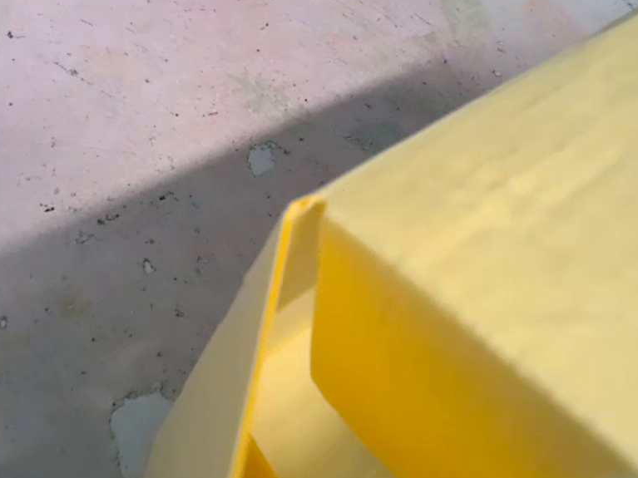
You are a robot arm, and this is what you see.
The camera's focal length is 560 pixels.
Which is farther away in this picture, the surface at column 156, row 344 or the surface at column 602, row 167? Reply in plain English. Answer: I'd go with the surface at column 156, row 344.
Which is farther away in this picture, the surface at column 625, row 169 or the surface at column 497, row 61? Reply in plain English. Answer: I'd go with the surface at column 497, row 61.
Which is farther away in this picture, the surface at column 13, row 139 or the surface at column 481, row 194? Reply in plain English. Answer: I'd go with the surface at column 13, row 139.
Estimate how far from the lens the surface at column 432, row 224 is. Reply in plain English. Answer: 6.7 centimeters or so.
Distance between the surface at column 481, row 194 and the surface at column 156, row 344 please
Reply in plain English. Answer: About 11.4 centimeters, straight-line.
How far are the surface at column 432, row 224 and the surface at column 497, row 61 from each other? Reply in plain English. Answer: Approximately 25.8 centimeters.
